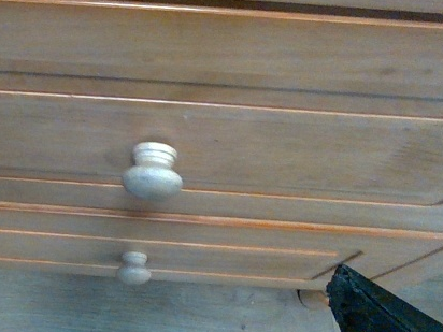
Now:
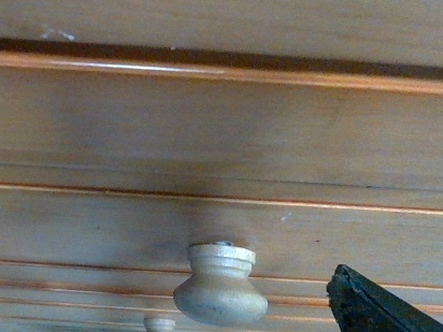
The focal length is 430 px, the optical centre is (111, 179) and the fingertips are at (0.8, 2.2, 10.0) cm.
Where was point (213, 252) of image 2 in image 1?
[146, 146]
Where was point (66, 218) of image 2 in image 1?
[49, 118]
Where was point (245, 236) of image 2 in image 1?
[168, 137]
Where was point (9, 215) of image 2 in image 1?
[13, 120]
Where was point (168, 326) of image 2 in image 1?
[140, 258]
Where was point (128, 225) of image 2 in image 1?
[91, 127]
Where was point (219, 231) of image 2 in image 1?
[150, 131]
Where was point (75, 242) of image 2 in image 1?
[57, 144]
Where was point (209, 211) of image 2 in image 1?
[139, 112]
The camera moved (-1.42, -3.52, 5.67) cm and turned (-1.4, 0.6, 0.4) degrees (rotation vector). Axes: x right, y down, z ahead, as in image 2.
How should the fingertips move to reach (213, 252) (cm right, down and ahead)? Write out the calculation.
Match in image 1: (146, 146)
Lens distortion: small
Without the rotation = (146, 146) rotated by (1.4, -0.6, -0.4) degrees = (141, 135)
Shift in y = 135 - 252 = -117 px
Pixels from centre = 135 - 179 = -44 px
Depth = (focal length × move down - pixels from centre × move ahead) / shift = (430 × (-3.52) - (-44) × 5.67) / (-117) = (-1513.6 - (-249.48)) / (-117) = -1264.12 / (-117) = 10.8 cm
Right of the camera = (x - centre x) × depth / focal length = (213 - 111) × 10.8 / 430 = 2.6 cm
Down from the camera = (y - centre y) × depth / focal length = (252 - 179) × 10.8 / 430 = 1.8 cm
From the fingertips = (right, down, depth) - fingertips = (2.6, 1.8, 10.8) - (0.8, 2.2, 10.0) = (1.8, -0.4, 0.8) cm
Would closing now pinch that exact spot? maybe
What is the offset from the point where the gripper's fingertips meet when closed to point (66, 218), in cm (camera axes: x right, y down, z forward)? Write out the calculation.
Match in image 1: (49, 118)
Lens distortion: small
Without the rotation = (49, 118) rotated by (1.4, -0.6, -0.4) degrees = (44, 108)
Shift in y = 108 - 218 = -110 px
Pixels from centre = 108 - 179 = -71 px
Depth = (focal length × move down - pixels from centre × move ahead) / shift = (430 × (-3.52) - (-71) × 5.67) / (-110) = (-1513.6 - (-402.57)) / (-110) = -1111.03 / (-110) = 10.1 cm
Right of the camera = (x - centre x) × depth / focal length = (66 - 111) × 10.1 / 430 = -1.1 cm
Down from the camera = (y - centre y) × depth / focal length = (218 - 179) × 10.1 / 430 = 0.9 cm
From the fingertips = (right, down, depth) - fingertips = (-1.1, 0.9, 10.1) - (0.8, 2.2, 10.0) = (-1.9, -1.3, 0.1) cm
Would closing now pinch that exact spot? maybe
